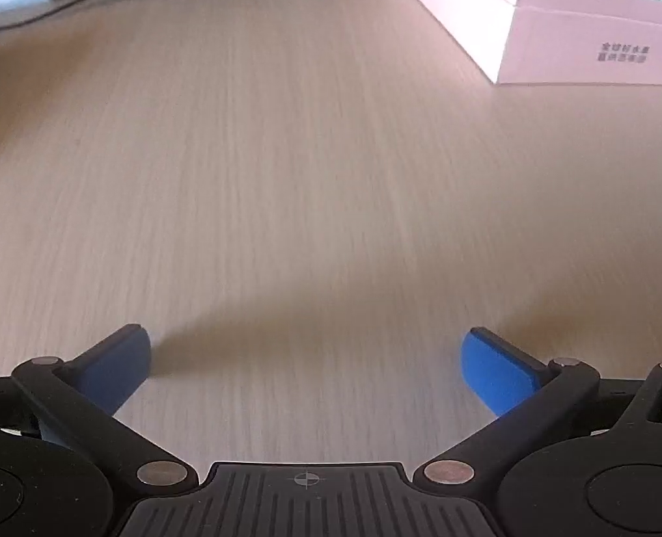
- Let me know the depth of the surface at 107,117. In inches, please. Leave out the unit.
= 9
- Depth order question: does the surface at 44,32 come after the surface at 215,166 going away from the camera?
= yes
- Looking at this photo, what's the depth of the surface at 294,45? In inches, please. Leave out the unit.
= 10
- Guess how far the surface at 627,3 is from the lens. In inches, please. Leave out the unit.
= 8
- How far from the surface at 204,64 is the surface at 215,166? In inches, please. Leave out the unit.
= 4
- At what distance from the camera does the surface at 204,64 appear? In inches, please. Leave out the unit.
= 10
